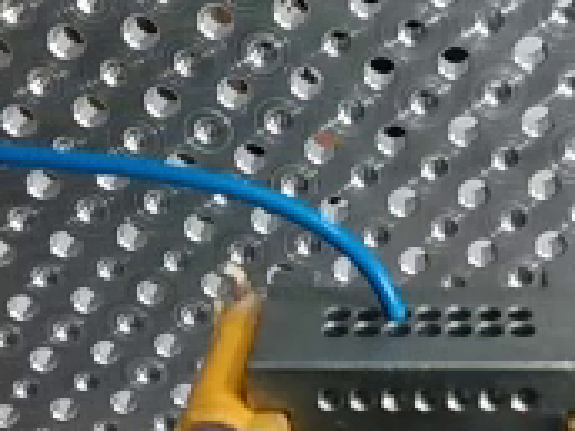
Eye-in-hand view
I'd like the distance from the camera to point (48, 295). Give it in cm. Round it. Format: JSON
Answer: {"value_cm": 32}
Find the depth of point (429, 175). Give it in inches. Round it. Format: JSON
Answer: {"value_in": 11}
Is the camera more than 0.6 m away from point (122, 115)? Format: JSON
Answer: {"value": false}
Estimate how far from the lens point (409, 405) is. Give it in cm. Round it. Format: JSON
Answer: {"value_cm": 12}
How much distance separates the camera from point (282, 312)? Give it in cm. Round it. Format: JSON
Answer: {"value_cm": 13}
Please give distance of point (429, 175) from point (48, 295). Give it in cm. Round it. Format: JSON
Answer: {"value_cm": 12}
